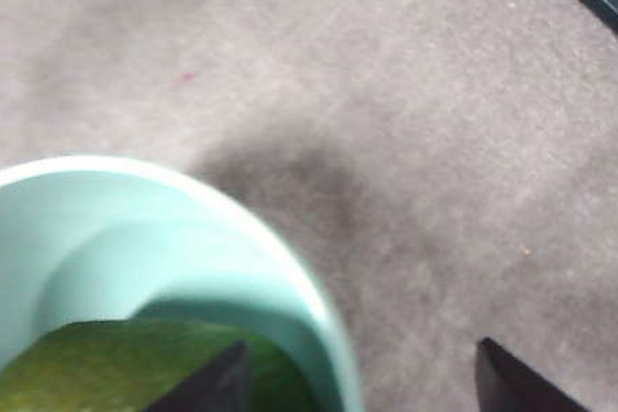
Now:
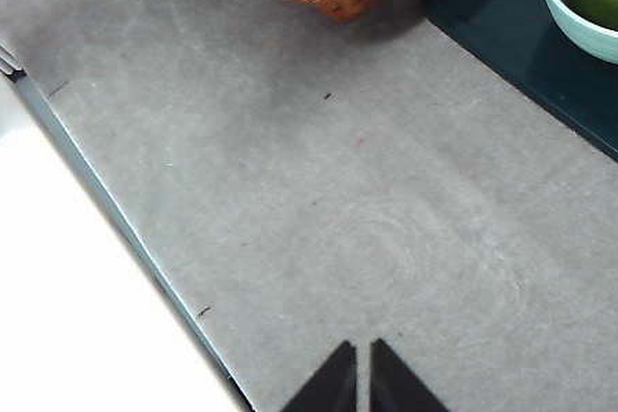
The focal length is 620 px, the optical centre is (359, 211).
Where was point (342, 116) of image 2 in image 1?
[145, 16]
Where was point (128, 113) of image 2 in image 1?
out of view
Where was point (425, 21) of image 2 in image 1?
out of view
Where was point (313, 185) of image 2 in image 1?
hidden
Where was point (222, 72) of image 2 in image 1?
out of view
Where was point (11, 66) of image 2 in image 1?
out of view
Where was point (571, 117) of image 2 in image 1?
out of view
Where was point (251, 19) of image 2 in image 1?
out of view
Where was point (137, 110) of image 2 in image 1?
out of view
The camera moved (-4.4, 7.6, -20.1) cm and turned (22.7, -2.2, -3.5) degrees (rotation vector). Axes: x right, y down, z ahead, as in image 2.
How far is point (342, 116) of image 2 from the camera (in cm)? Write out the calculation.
In image 1: (145, 16)
Lens distortion: small
Without the rotation = (145, 16) rotated by (-22.7, 2.2, 3.5) degrees = (185, 257)
Shift in x = 185 - 342 = -157 px
Pixels from centre = 185 - 359 = -174 px
Depth = (focal length × move right - pixels from centre × move ahead) / shift = (620 × (-4.4) - (-174) × (-20.1)) / (-157) = (-2728 - 3497.4) / (-157) = -6225.4 / (-157) = 39.7 cm
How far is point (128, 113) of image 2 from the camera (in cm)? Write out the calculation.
In image 1: out of view, so can't triangulate
Depth ≈ 44.0 cm
